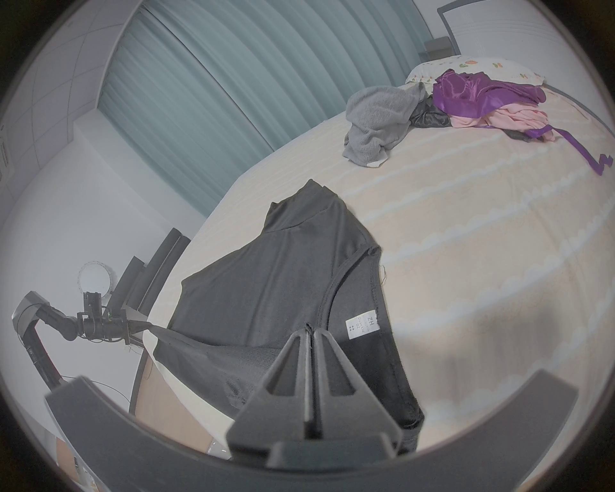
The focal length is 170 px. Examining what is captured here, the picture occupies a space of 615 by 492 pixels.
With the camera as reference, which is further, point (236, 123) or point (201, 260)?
point (236, 123)

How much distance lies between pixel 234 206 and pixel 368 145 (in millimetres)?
647

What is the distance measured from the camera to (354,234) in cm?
21.2

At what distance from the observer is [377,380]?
0.104 metres

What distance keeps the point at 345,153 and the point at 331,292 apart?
313 millimetres

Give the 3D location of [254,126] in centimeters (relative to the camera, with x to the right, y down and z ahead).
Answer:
(-48.4, -110.5, 129.0)

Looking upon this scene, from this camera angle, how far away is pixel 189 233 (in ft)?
6.957

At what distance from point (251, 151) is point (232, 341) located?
5.691 ft

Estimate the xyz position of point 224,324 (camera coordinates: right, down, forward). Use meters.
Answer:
(-0.143, 0.136, 0.254)

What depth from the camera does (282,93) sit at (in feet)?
3.463

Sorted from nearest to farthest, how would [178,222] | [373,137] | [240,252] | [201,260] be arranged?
[373,137], [240,252], [201,260], [178,222]

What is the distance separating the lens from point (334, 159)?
42.3 centimetres

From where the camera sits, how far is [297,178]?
48.5 centimetres

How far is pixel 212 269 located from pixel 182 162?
2.053 metres

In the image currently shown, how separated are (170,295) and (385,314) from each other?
79.0 cm

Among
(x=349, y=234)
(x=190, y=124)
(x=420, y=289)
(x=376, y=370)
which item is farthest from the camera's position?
(x=190, y=124)

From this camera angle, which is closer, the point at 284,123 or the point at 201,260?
the point at 201,260

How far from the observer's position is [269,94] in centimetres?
106.6

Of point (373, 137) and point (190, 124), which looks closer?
point (373, 137)

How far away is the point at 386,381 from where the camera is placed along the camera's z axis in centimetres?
10.0

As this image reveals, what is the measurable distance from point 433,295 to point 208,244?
2.331 feet

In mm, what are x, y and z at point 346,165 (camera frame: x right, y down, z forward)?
(94, -191, 364)

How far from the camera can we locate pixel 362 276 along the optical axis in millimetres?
178
